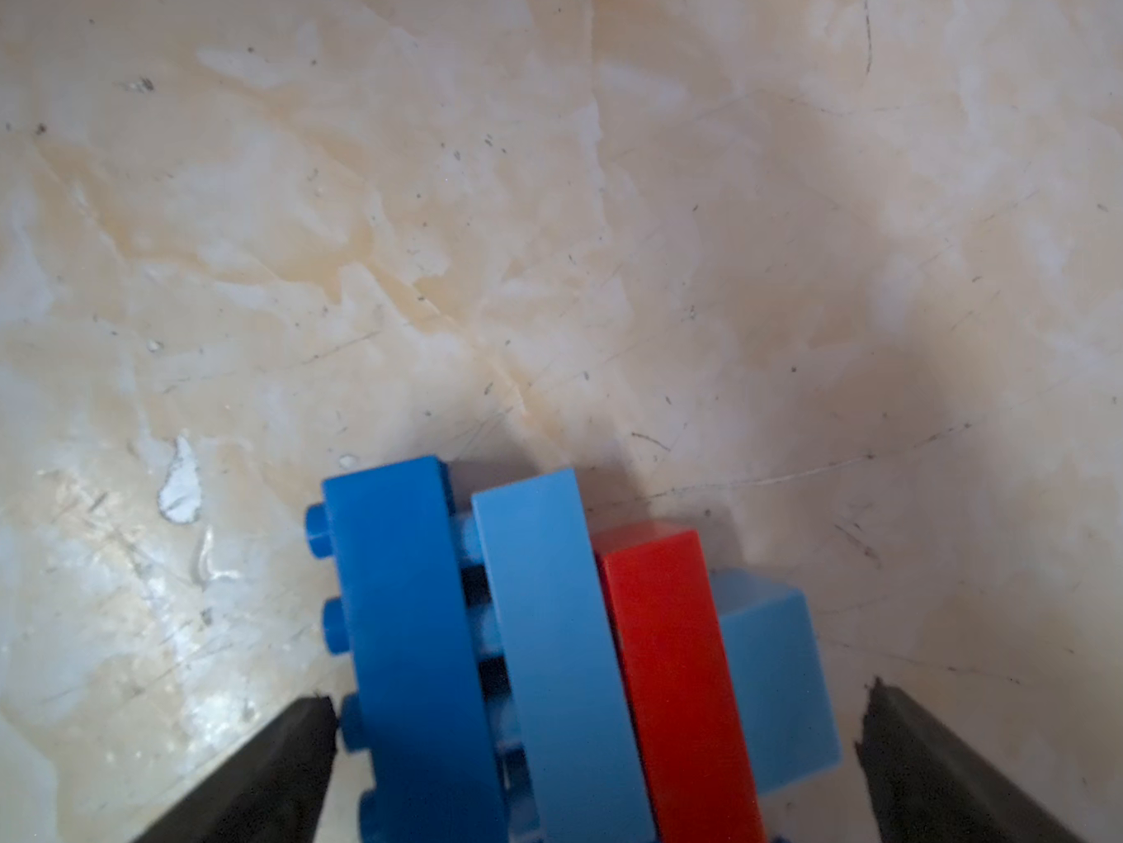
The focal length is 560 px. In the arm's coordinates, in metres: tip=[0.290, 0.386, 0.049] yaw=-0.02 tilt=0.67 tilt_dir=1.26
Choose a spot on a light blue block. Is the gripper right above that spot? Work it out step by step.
Light blue block: at (548, 665)
Spot straight below the gripper: (591, 734)
Offset right in the picture ≈ -0.008 m
Offset up in the picture ≈ 0.011 m
Picture right, in the arm's axes = (cos(yaw), sin(yaw)) = (cos(-0.02), sin(-0.02)) = (1.000, -0.020)
Picture up, in the arm's axes = (-sin(yaw), cos(yaw)) = (0.020, 1.000)
Move = offset right × picture right + offset up × picture up = -0.008 × (1.000, -0.020) + 0.011 × (0.020, 1.000) = (-0.008, 0.011) m
New position = tip + move = (0.290, 0.386) + (-0.008, 0.011) = (0.282, 0.397) m
Distance to move = √((-0.008)² + 0.011²) = 0.014 m
Lined up (within 0.02 m)? 0.014 < 0.02, so yes
